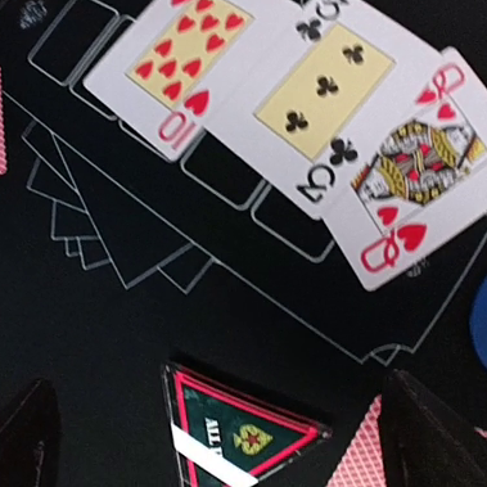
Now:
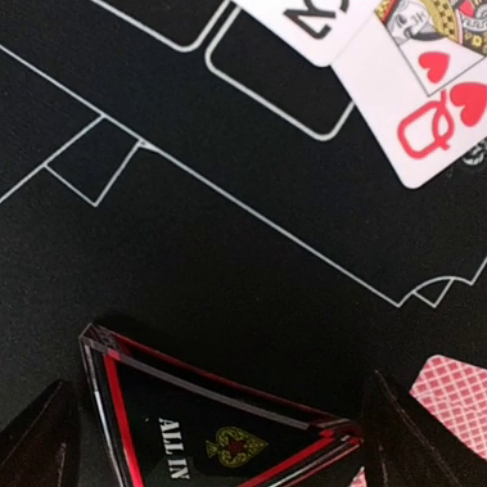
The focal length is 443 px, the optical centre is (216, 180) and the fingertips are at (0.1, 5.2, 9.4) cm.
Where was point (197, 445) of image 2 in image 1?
[228, 437]
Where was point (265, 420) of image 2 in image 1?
[271, 422]
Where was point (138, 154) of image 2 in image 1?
[211, 266]
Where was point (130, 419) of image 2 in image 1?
[188, 419]
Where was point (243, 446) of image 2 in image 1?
[257, 439]
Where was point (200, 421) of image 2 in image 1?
[230, 420]
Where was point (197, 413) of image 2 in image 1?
[228, 415]
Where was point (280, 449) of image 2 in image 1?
[281, 441]
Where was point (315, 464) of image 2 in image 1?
[305, 453]
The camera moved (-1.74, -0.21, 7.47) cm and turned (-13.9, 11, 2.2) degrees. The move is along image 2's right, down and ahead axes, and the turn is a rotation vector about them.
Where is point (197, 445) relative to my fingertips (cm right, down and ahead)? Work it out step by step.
Match in image 1: (228, 437)
Lens distortion: too large to triangulate
Estimated depth ~ 9.0 cm
Right of the camera ~ -0.5 cm
Down from the camera ~ 6.1 cm
Offset = (right, down, depth) - fingertips = (-0.5, 6.1, 9.0) - (0.1, 5.2, 9.4) = (-0.6, 0.9, -0.4) cm
Would the fingertips close on that exact spot? yes
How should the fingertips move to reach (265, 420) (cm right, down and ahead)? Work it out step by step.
Match in image 1: (271, 422)
Lens distortion: too large to triangulate
Estimated depth ~ 8.9 cm
Right of the camera ~ 1.1 cm
Down from the camera ~ 5.4 cm
Offset = (right, down, depth) - fingertips = (1.1, 5.4, 8.9) - (0.1, 5.2, 9.4) = (1.0, 0.2, -0.5) cm
Would the fingertips close on that exact spot? yes
